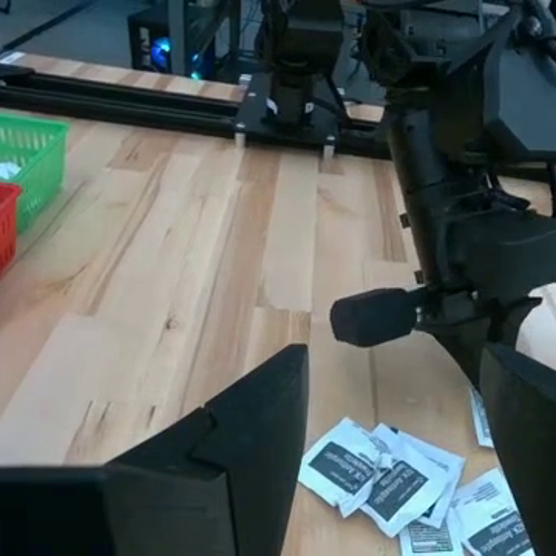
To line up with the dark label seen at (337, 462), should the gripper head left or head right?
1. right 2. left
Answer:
2. left
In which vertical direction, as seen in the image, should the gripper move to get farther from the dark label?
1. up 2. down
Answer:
1. up
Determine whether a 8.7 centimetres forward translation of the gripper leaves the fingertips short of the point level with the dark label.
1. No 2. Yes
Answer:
2. Yes
